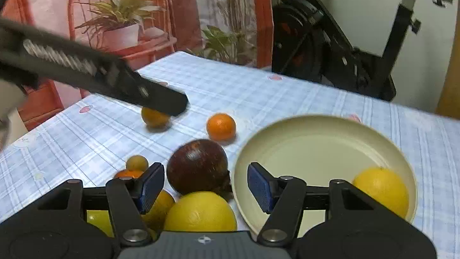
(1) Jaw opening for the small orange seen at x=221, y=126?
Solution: 1.4 in
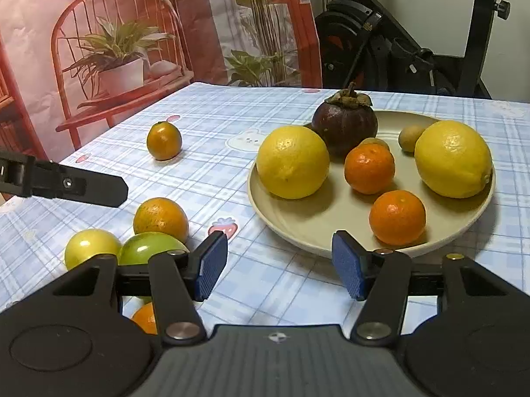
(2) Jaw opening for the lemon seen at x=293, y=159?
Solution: 2.2 in
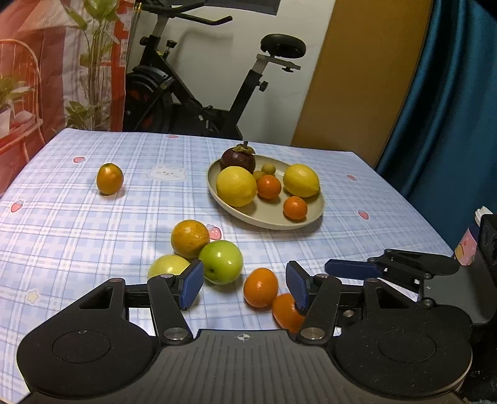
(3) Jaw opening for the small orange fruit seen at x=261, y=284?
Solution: 1.3 in
